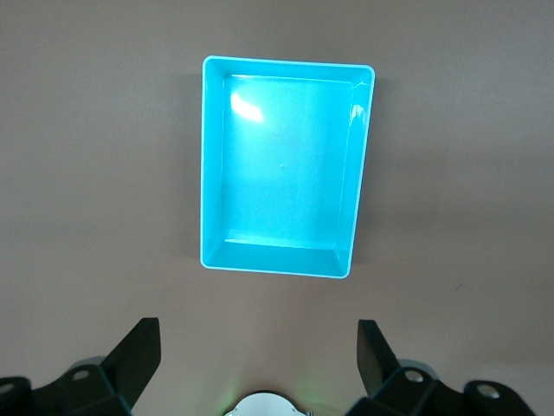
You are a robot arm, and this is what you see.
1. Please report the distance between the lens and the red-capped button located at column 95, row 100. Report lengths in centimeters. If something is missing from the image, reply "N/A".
N/A
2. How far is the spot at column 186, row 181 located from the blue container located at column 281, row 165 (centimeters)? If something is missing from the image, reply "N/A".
17.7
